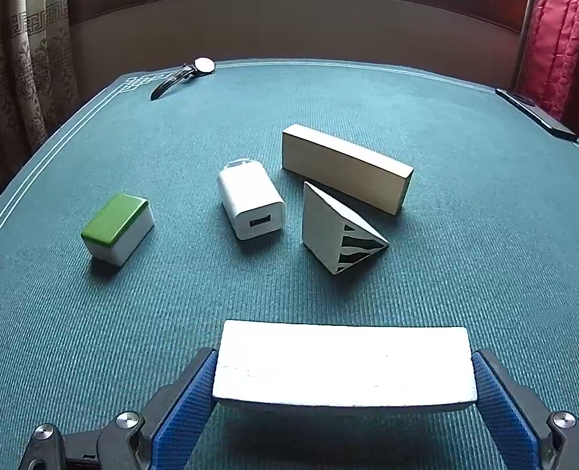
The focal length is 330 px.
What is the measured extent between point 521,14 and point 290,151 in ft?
2.446

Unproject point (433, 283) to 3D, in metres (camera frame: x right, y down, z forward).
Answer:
(0.076, 0.025, 0.162)

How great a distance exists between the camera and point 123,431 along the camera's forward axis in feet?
0.220

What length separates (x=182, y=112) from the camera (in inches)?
12.70

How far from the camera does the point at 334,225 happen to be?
0.146 metres

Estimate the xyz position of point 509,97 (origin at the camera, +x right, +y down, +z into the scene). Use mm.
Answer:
(359, -244, 436)

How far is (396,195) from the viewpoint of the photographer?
0.625 feet

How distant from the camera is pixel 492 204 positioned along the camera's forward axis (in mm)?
215

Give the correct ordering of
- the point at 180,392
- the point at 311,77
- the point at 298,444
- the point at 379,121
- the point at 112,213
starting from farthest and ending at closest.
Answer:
1. the point at 311,77
2. the point at 379,121
3. the point at 112,213
4. the point at 298,444
5. the point at 180,392

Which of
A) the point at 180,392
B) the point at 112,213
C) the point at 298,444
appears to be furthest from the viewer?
the point at 112,213

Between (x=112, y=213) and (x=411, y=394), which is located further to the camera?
(x=112, y=213)

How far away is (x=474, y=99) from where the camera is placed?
0.406 meters

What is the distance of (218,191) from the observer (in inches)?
8.58

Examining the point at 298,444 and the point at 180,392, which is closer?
the point at 180,392

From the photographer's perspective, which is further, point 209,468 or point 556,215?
point 556,215

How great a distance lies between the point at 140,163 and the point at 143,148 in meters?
0.026

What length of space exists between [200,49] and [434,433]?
28.73 inches

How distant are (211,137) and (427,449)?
271 millimetres

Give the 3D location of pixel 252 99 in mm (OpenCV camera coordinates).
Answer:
(-43, -146, 339)

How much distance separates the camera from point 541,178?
10.02 inches

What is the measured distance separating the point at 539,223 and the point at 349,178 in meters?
0.155

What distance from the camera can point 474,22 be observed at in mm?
536

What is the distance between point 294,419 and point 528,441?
0.087 metres
